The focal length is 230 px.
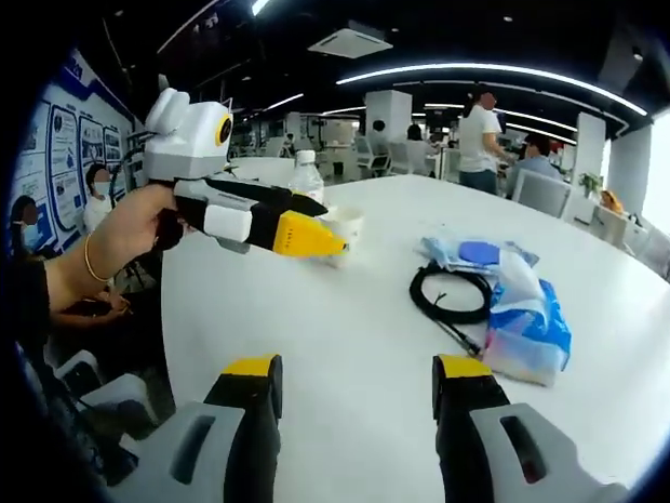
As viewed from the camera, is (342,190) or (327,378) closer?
(327,378)

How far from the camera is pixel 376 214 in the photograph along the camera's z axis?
60.1cm

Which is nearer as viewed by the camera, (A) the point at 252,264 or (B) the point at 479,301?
(B) the point at 479,301

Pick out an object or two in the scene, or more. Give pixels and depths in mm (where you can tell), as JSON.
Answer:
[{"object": "cable coil", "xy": [453, 292]}, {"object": "bottle", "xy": [306, 176], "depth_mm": 367}, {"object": "cup", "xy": [346, 222], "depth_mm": 333}]

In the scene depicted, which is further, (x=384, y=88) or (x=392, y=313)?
(x=384, y=88)

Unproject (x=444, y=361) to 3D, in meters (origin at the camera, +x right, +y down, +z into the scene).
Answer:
(0.049, 0.050, 0.087)

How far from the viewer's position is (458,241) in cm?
40.1

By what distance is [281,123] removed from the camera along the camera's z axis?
501.5cm

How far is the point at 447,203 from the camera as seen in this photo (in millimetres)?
710

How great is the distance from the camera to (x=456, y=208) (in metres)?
0.66

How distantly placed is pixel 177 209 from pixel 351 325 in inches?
8.75

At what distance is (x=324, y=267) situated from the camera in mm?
381

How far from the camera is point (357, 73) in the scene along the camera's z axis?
3.85m

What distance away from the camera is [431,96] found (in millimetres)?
4103

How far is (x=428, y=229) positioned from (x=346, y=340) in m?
0.36

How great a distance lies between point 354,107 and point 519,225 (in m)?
5.63

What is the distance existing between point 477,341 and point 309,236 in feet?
0.74

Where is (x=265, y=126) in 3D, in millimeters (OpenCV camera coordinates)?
(-1783, -3141, 4939)
